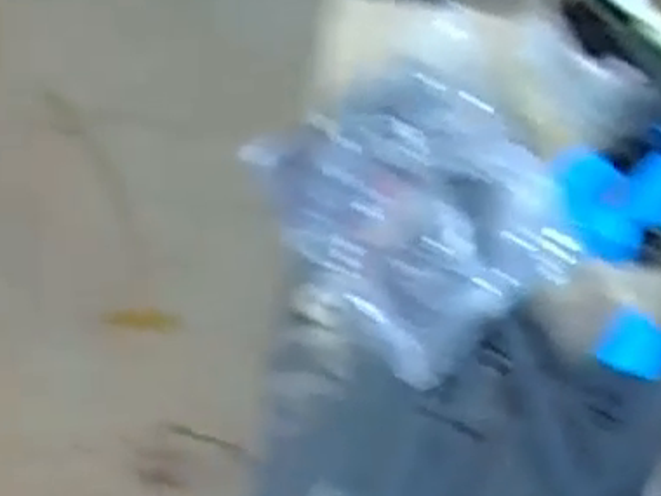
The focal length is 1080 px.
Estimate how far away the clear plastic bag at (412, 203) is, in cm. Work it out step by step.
Endpoints: (306, 120), (451, 367)
True size ≈ 21.3 cm
Size in the image = √((451 - 306)² + (367 - 120)²) = 286 px
Depth = focal length · true size / size in the image = 1080 · 21.3 / 286 = 80.4 cm
